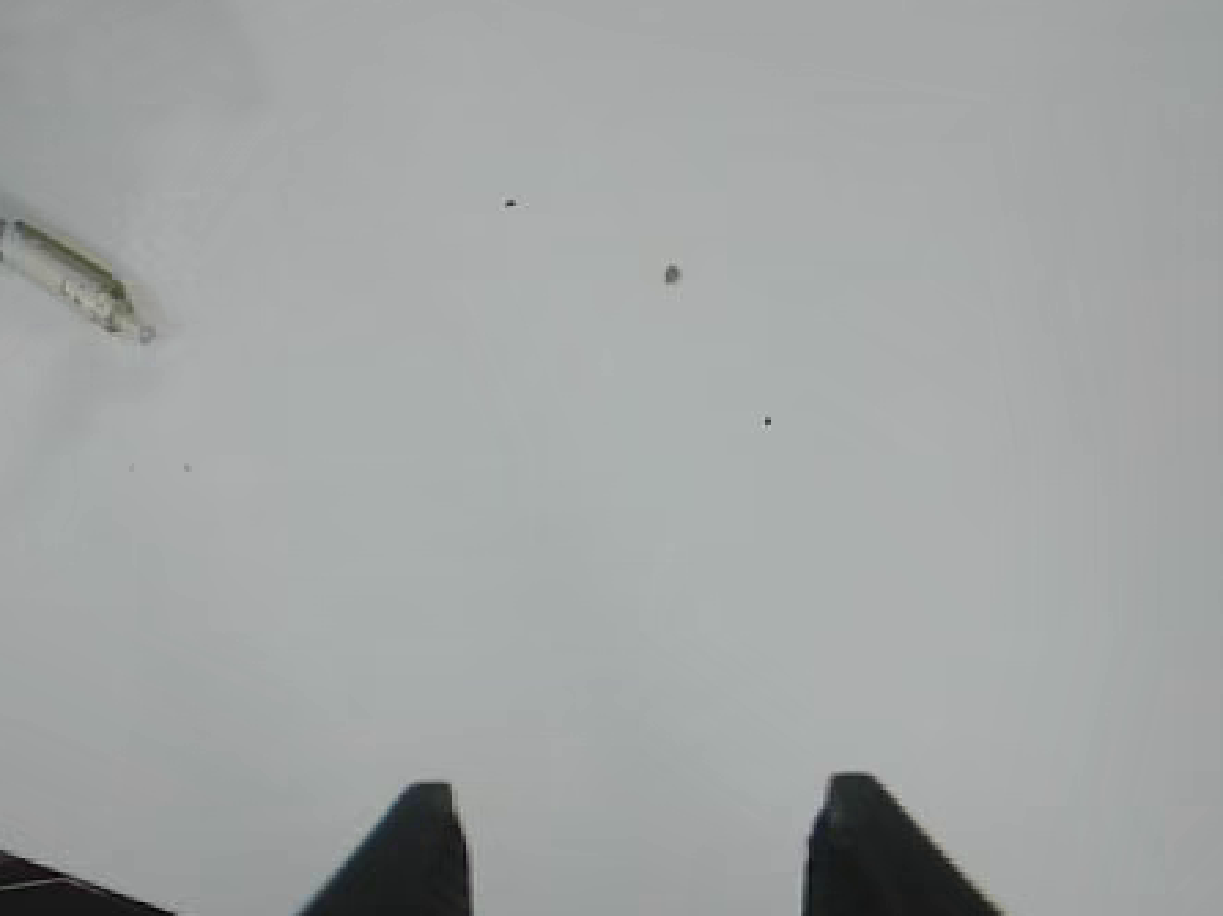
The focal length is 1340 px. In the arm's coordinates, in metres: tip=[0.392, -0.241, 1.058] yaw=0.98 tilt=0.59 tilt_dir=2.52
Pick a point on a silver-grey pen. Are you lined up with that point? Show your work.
Silver-grey pen: at (69, 272)
Going straight down, the gripper lands at: (600, 774)
Gap right in the picture ≈ -0.164 m
Gap up in the picture ≈ 0.158 m
Picture right, in the arm's axes = (cos(yaw), sin(yaw)) = (cos(0.98), sin(0.98)) = (0.557, 0.830)
Picture up, in the arm's axes = (-sin(yaw), cos(yaw)) = (-0.830, 0.557)
Move = gap right · picture right + gap up · picture up = -0.164 · (0.557, 0.830) + 0.158 · (-0.830, 0.557) = (-0.222, -0.048) m
New position = tip + move = (0.392, -0.241) + (-0.222, -0.048) = (0.170, -0.289) m
Length of the move = √((-0.222)² + (-0.048)²) = 0.227 m
Lined up (within 0.02 m)? 0.227 ≥ 0.02, so no
